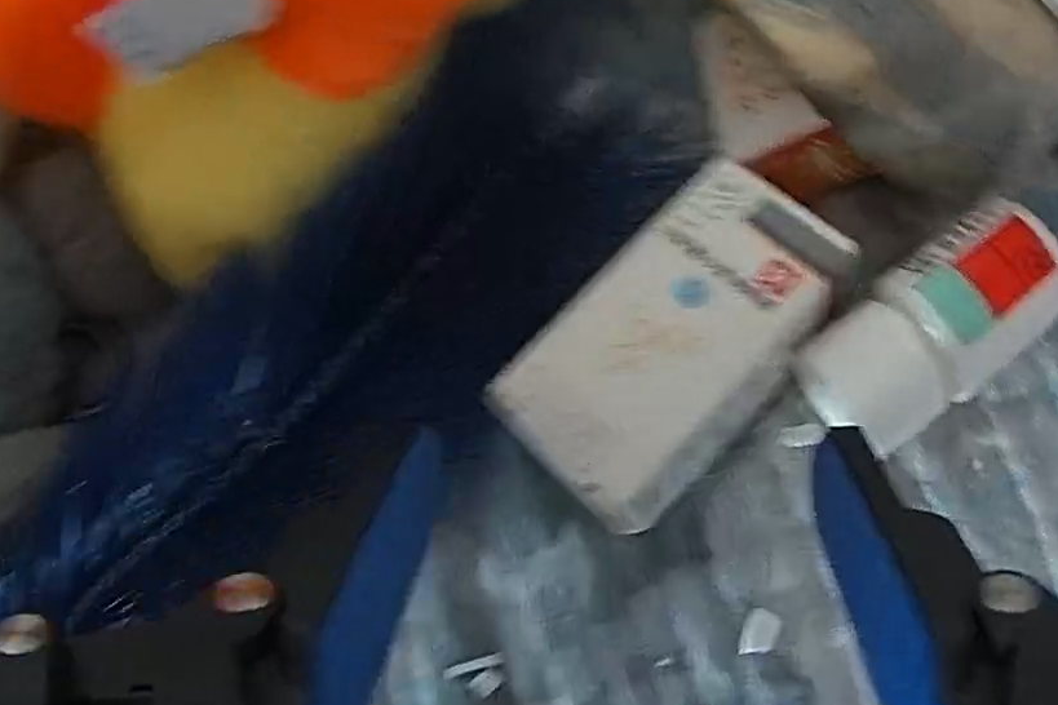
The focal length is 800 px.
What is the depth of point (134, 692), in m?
0.061
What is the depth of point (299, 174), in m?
0.133
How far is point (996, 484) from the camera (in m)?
0.134
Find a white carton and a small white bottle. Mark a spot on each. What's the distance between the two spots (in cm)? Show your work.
White carton: at (680, 342), depth ≈ 12.9 cm
Small white bottle: at (944, 319), depth ≈ 12.8 cm
Offset in the image plane ≈ 4.6 cm
Depth offset = 12.9 - 12.8 = 0.1 cm
Distance = √(offset in the image plane² + depth offset²) = √(4.6² + 0.1²) = 4.6 cm
